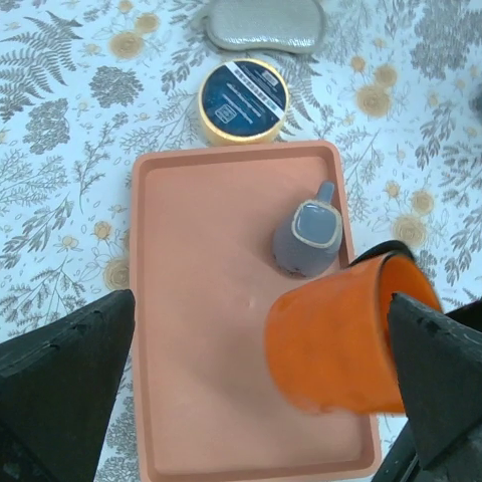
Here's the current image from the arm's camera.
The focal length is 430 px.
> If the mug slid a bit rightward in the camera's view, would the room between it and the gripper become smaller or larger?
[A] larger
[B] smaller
[A] larger
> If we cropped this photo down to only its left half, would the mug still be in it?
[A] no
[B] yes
[A] no
